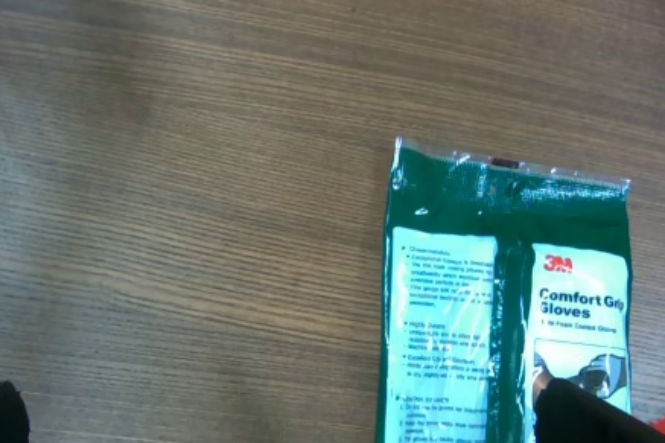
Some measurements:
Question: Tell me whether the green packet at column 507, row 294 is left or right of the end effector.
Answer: Right

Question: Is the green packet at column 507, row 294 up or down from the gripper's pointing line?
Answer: Down

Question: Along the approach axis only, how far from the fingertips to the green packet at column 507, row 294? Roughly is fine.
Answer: 0.13 m

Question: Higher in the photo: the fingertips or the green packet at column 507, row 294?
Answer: The green packet at column 507, row 294

